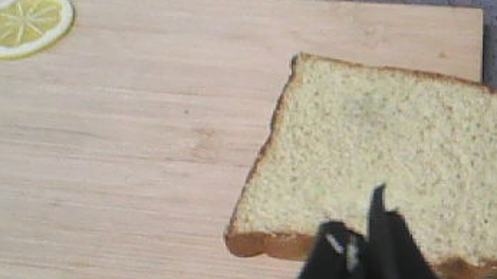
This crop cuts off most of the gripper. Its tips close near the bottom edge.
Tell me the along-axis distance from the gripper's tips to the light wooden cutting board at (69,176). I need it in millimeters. About 222 millimeters
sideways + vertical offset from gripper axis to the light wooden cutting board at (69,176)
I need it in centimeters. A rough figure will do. Left: 15 centimeters and down: 10 centimeters
